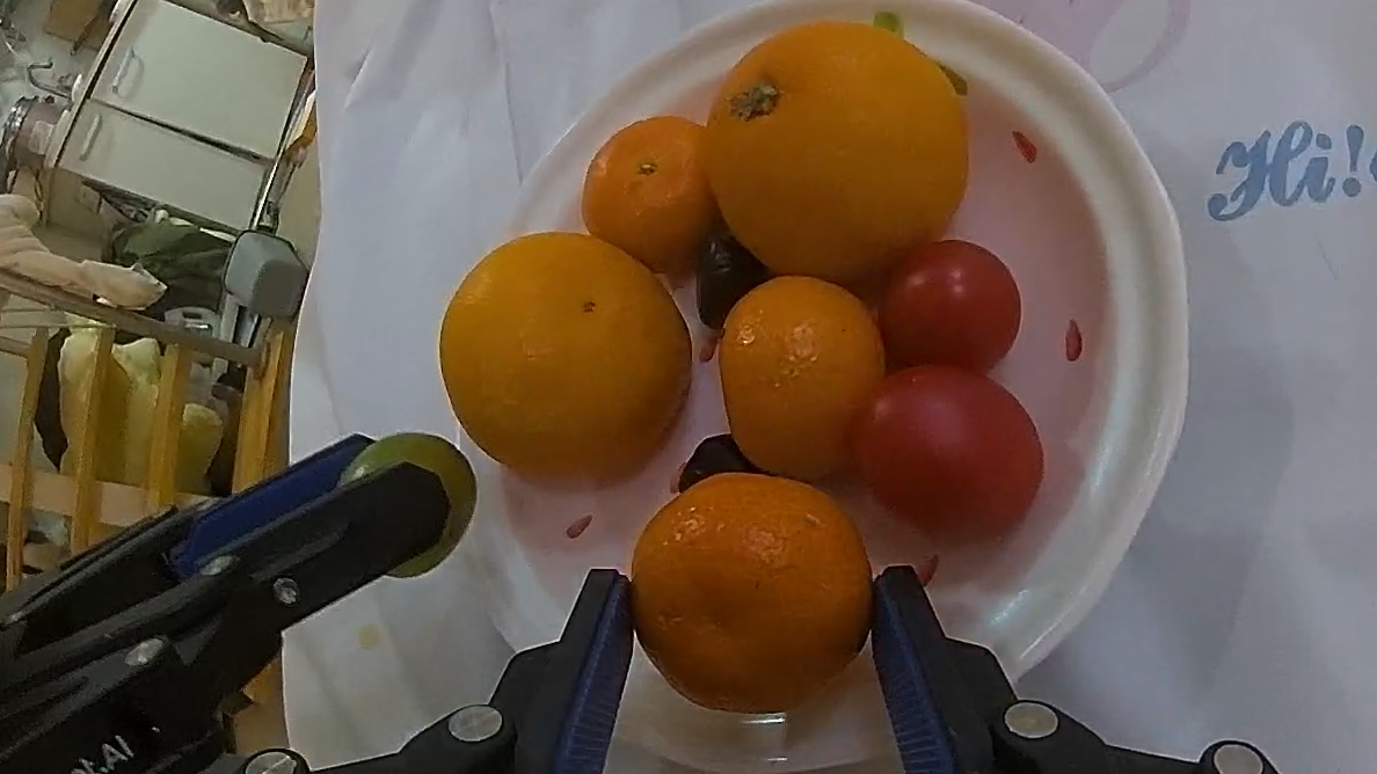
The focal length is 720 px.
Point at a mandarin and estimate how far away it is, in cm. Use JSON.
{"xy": [751, 588], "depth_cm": 10.7}
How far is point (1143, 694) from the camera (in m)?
0.114
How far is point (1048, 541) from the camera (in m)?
0.122
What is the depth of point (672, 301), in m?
0.182
